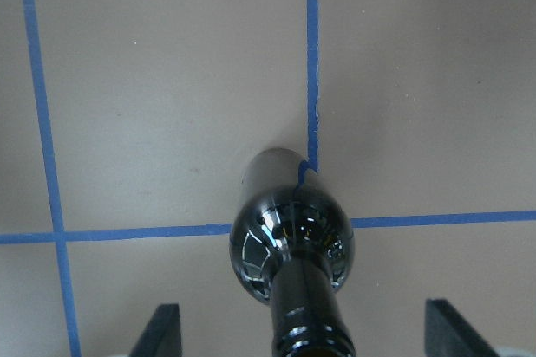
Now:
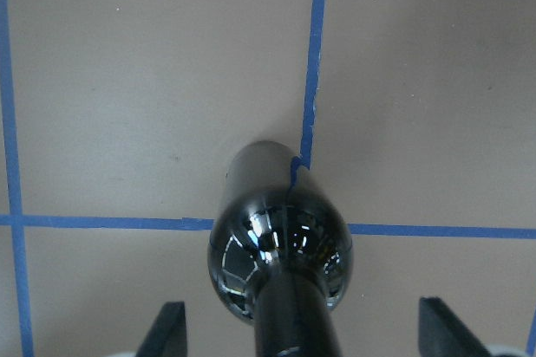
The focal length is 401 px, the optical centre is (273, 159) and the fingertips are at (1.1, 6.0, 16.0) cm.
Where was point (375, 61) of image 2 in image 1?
[369, 68]
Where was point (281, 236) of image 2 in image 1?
[290, 228]
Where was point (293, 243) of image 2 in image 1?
[300, 232]
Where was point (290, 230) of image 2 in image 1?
[297, 222]
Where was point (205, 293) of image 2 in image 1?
[231, 291]
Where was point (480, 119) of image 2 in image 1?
[472, 112]
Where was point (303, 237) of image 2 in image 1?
[308, 228]
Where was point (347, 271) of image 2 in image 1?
[349, 256]
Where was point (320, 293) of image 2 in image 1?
[324, 274]
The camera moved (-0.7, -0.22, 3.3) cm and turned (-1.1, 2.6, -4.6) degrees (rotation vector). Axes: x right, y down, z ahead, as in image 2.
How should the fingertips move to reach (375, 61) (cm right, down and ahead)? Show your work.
Same point in image 1: (369, 68)
Lens distortion: small
With the camera's turn undone = (369, 68) rotated by (1.1, -2.6, 4.6) degrees = (358, 68)
Shift in x = 358 - 375 = -17 px
Pixels from centre = 358 - 273 = 85 px
Depth = (focal length × move right - pixels from centre × move ahead) / shift = (401 × (-0.7) - 85 × 3.3) / (-17) = (-280.7 - 280.5) / (-17) = -561.2 / (-17) = 33.0 cm
Right of the camera = (x - centre x) × depth / focal length = (375 - 273) × 33.0 / 401 = 8.4 cm
Down from the camera = (y - centre y) × depth / focal length = (61 - 159) × 33.0 / 401 = -8.1 cm
Offset = (right, down, depth) - fingertips = (8.4, -8.1, 33.0) - (1.1, 6.0, 16.0) = (7.3, -14.1, 17.0) cm
Is that point where the fingertips would close? no
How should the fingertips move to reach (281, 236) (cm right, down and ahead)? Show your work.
Same point in image 1: (290, 228)
Lens distortion: small
With the camera's turn undone = (290, 228) rotated by (1.1, -2.6, 4.6) degrees = (267, 220)
Shift in y = 220 - 236 = -16 px
Pixels from centre = 220 - 159 = 61 px
Depth = (focal length × move down - pixels from centre × move ahead) / shift = (401 × (-0.22) - 61 × 3.3) / (-16) = (-88.22 - 201.3) / (-16) = -289.52 / (-16) = 18.1 cm
Right of the camera = (x - centre x) × depth / focal length = (281 - 273) × 18.1 / 401 = 0.4 cm
Down from the camera = (y - centre y) × depth / focal length = (236 - 159) × 18.1 / 401 = 3.5 cm
Offset = (right, down, depth) - fingertips = (0.4, 3.5, 18.1) - (1.1, 6.0, 16.0) = (-0.7, -2.5, 2.1) cm
Is that point where the fingertips would close? no
